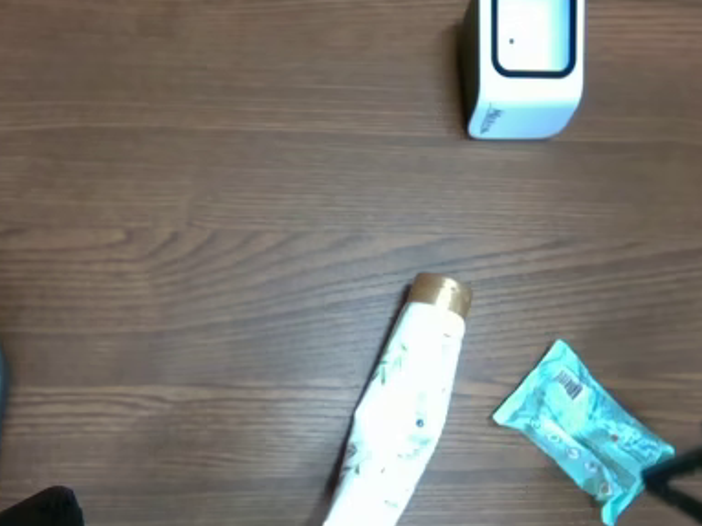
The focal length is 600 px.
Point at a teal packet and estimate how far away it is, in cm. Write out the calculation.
Pixel: (559, 407)
Opposite edges: (526, 378), (643, 487)
Apparent size = √((643 - 526)² + (487 - 378)²) = 160 px
Physical size ≈ 12.6 cm
Depth = focal length · physical size / apparent size = 600 · 12.6 / 160 = 47.2 cm
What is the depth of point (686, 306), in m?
0.53
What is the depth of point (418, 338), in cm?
44.2
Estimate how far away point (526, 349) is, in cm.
49.9
